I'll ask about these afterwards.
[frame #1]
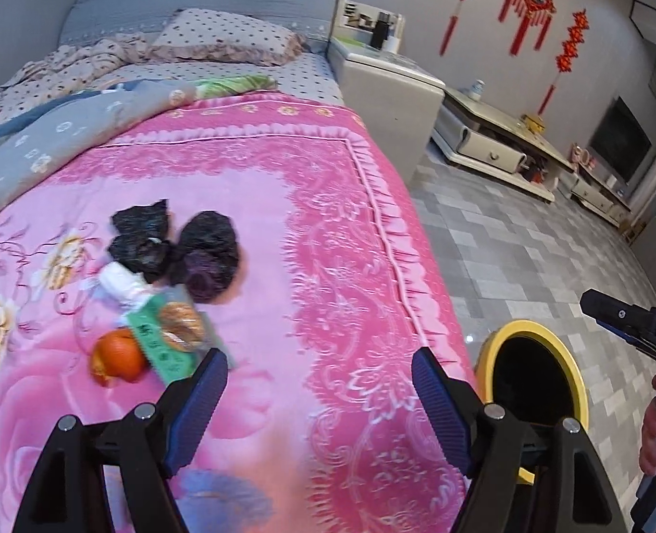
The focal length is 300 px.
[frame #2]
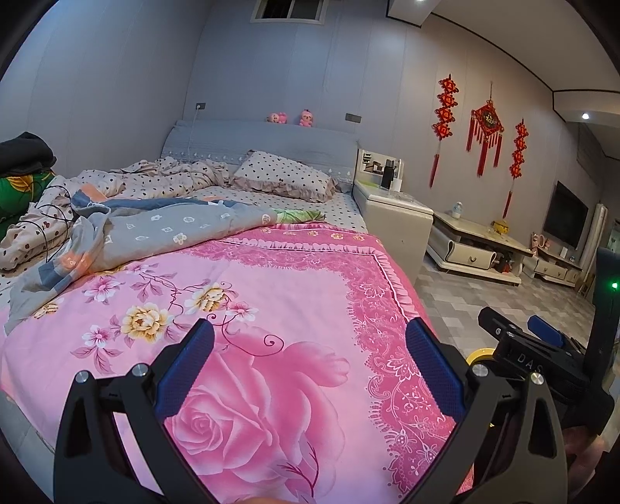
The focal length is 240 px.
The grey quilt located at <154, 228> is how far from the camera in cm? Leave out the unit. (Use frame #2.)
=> 66.1
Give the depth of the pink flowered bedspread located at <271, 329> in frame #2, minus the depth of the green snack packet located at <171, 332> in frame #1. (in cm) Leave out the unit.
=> 19.8
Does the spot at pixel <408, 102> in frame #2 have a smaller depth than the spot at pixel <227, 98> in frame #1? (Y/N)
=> N
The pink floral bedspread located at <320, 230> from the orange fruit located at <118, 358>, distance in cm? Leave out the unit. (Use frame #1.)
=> 26.2
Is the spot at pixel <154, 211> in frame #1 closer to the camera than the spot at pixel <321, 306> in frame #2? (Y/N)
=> Y
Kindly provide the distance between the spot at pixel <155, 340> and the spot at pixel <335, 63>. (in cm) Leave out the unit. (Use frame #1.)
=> 141.4
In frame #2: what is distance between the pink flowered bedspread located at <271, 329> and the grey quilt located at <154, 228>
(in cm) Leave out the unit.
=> 55.2
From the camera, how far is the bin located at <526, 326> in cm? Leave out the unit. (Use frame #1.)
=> 40.1
